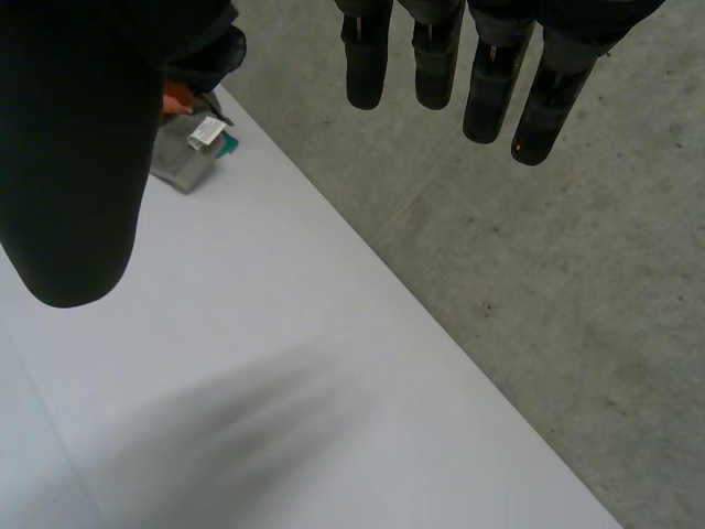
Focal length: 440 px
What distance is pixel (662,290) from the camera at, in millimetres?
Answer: 543mm.
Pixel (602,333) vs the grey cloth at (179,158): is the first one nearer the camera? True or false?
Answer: False.
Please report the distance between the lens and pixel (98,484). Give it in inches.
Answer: 9.3in.
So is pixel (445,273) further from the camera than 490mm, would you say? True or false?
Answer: True.
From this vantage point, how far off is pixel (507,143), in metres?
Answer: 0.625m.
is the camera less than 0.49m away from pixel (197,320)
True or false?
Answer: True.
